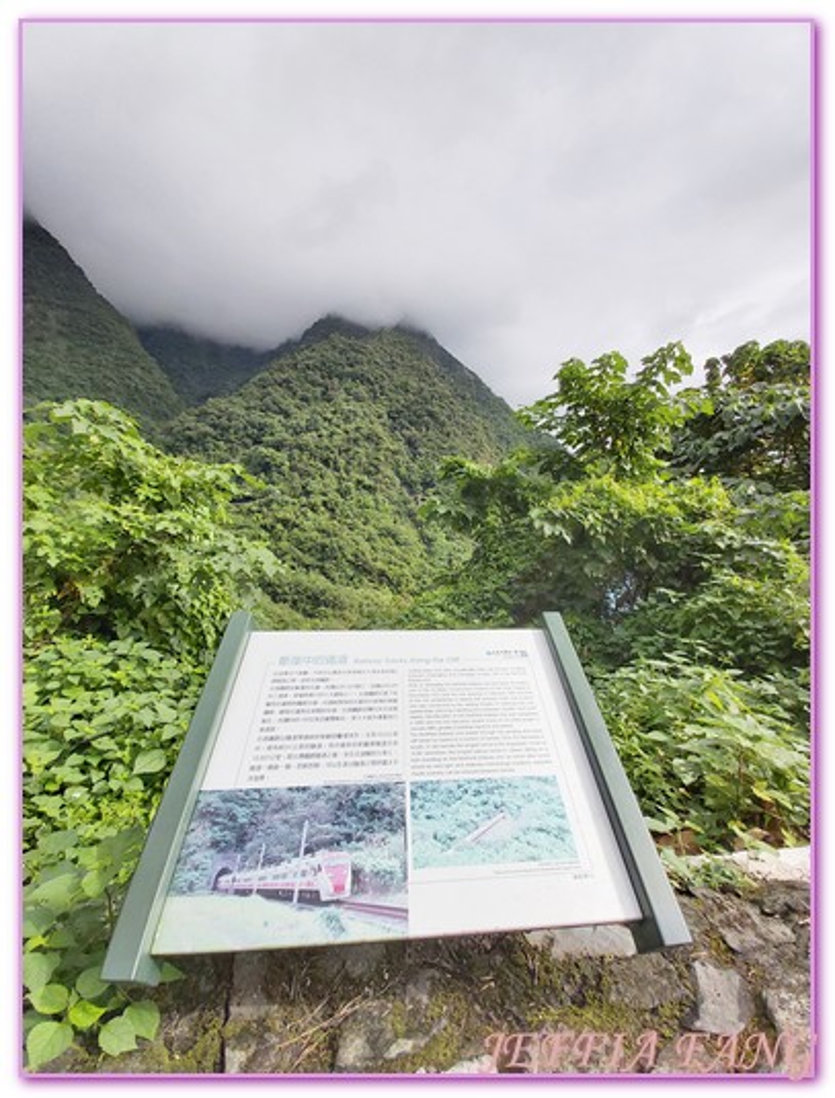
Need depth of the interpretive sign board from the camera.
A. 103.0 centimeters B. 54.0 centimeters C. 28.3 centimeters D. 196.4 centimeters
A. 103.0 centimeters

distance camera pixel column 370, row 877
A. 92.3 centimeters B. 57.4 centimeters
A. 92.3 centimeters

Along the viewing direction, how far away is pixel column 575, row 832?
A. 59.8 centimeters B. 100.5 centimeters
B. 100.5 centimeters

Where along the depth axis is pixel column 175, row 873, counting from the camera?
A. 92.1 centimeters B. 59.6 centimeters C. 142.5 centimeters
A. 92.1 centimeters

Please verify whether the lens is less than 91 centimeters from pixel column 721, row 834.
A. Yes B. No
B. No

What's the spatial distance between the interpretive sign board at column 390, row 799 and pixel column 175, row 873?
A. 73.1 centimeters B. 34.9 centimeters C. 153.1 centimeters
B. 34.9 centimeters

